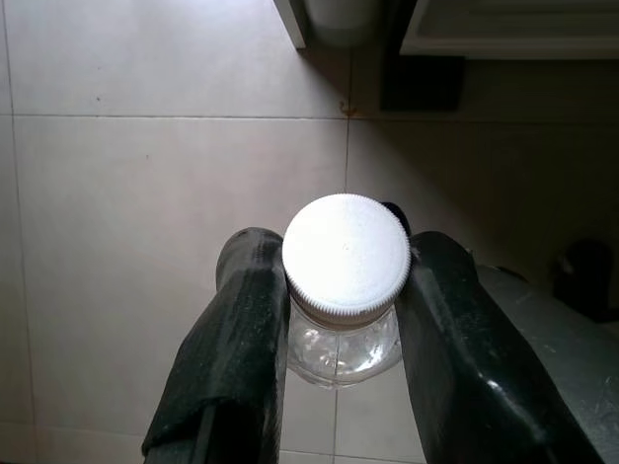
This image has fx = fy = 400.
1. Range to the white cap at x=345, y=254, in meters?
Estimated at 0.08 metres.
